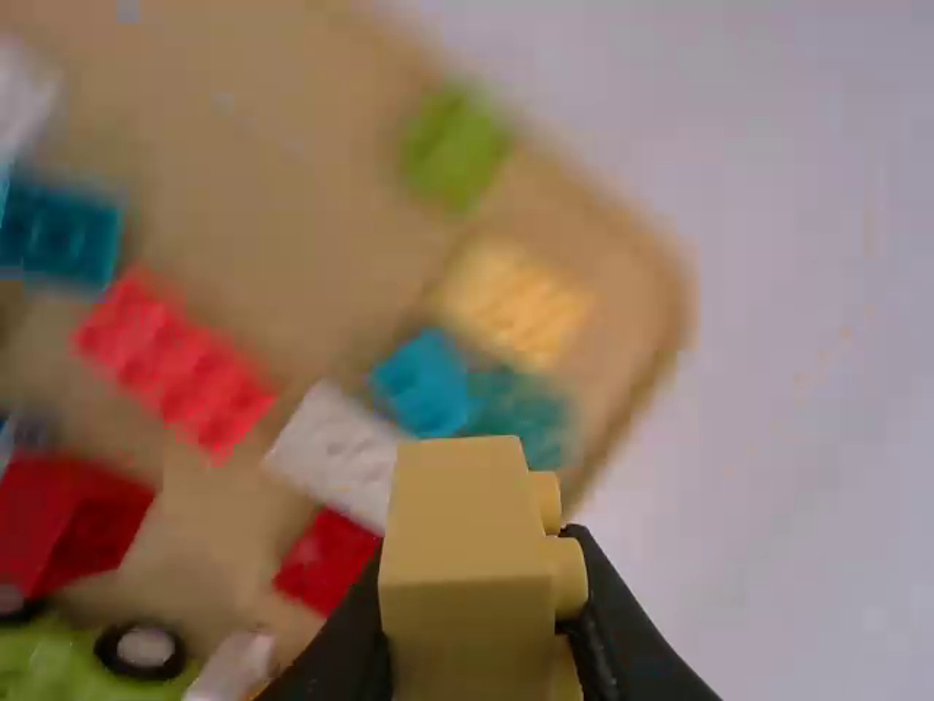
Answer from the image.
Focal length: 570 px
Query: I'd like to know which is nearer the camera: the pale yellow block or the red brick at (172, 365).
Result: pale yellow block
Query: What's the light green brick at (454, 146)'s width? Answer in m. Roughly is fine.
Result: 0.04
Query: what is distance between the light green brick at (454, 146) and the white brick at (337, 454)
Answer in m. Roughly is fine.
Result: 0.11
